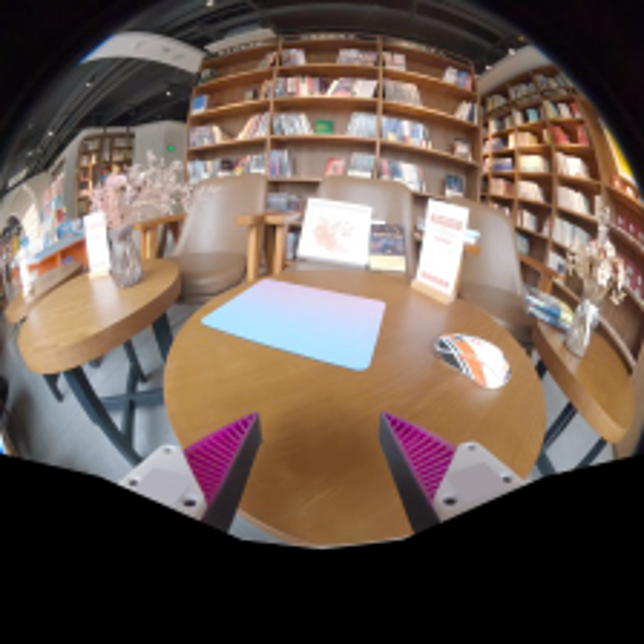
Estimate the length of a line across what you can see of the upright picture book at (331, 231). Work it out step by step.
Physical size ≈ 28.2 cm
Edges: (304, 227), (369, 237)
Size in pixels = √((369 − 304)² + (237 − 227)²) = 66 px
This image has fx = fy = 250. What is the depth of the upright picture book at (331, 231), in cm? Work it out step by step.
Distance = focal length × physical size ÷ size in pixels = 250 × 28.2 ÷ 66 = 106.8 cm
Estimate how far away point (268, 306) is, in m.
0.433
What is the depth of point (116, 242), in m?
0.412
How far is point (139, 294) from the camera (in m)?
0.433
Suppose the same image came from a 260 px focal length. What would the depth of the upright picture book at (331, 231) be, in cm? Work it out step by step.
Distance = focal length × physical size ÷ size in pixels = 260 × 28.2 ÷ 66 = 111.1 cm
